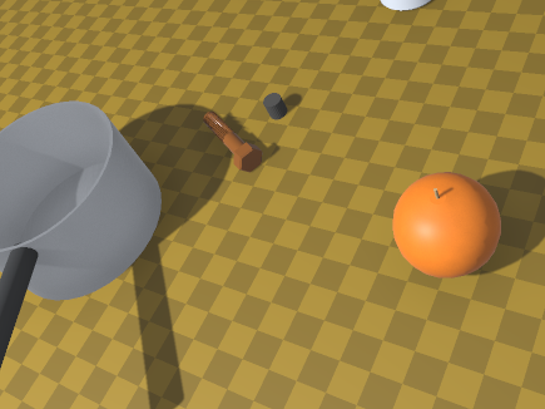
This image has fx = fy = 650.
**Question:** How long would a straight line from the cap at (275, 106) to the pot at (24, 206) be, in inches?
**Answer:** 11.3 inches or so.

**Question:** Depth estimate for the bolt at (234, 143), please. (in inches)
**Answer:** It's about 25.1 inches away.

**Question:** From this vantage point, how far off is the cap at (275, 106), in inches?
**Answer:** 25.5 inches from the camera.

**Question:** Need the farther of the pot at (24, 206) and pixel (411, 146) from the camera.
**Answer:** It's the pot at (24, 206).

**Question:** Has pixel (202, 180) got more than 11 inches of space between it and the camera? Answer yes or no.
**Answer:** Yes

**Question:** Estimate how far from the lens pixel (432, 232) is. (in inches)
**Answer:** Roughly 17.7 inches.

